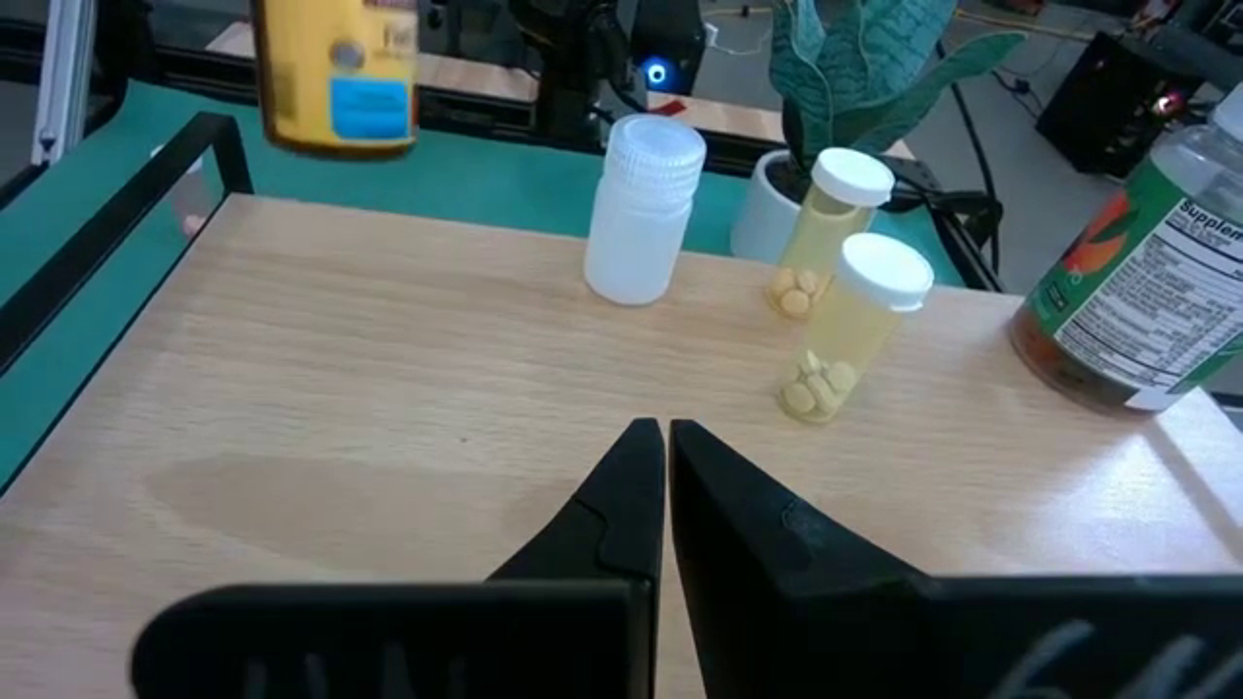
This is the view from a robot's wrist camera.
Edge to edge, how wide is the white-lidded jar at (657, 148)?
approx. 33 millimetres
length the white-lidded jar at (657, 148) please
approx. 66 millimetres
